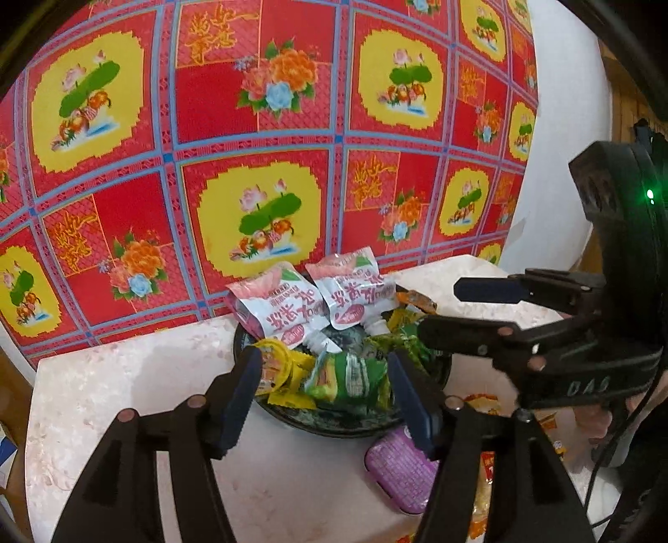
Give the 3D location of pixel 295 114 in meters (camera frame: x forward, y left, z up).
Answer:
(0.176, 0.023, 0.140)

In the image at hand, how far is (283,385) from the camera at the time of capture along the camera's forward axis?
154 millimetres

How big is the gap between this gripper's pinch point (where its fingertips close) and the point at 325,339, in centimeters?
6.3

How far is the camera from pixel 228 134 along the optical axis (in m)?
0.17

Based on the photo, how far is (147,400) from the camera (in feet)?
0.49

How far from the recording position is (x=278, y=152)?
19.1cm

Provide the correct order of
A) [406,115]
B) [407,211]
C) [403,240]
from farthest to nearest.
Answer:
[403,240] > [407,211] > [406,115]

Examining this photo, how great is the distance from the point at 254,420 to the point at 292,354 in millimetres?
55

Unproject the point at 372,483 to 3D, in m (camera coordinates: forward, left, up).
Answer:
(0.118, -0.029, -0.120)

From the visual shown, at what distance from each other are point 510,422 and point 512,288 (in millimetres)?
118

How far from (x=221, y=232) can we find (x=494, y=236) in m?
0.48

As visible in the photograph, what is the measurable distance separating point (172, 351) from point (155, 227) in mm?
110

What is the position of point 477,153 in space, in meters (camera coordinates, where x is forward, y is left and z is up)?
(0.278, -0.216, 0.184)

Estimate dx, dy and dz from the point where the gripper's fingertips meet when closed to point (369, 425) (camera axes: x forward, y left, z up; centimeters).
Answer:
(0.8, -2.8, -5.2)

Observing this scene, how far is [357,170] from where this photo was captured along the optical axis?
231 millimetres

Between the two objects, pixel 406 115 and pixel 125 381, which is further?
pixel 406 115

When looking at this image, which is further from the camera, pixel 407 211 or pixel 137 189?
pixel 407 211

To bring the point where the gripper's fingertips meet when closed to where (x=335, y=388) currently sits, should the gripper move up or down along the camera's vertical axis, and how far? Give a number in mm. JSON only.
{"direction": "down", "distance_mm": 23}

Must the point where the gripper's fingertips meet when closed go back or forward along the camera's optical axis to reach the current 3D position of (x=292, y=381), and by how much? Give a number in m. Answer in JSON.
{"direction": "forward", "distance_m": 0.024}

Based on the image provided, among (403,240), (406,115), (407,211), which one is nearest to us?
(406,115)

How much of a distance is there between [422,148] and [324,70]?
0.14 metres

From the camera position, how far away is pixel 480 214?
35.8 centimetres

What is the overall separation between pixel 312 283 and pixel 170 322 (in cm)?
15.6

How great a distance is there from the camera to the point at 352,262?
0.24 meters

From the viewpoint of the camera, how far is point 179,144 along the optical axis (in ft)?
0.50

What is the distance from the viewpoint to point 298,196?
0.22 m
